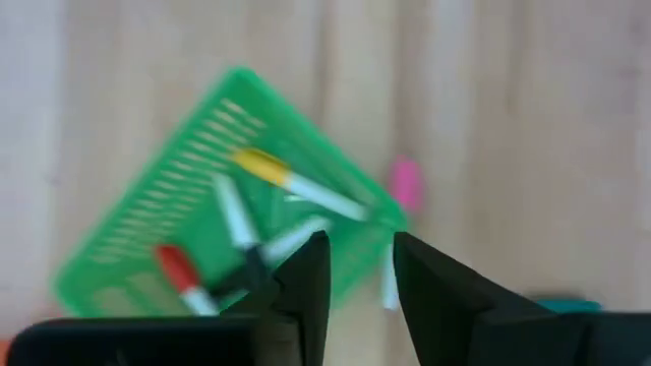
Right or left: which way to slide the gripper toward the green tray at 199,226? left
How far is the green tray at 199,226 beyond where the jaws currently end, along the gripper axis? I'd say 0.093 metres.
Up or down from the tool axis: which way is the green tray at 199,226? You'd move down.
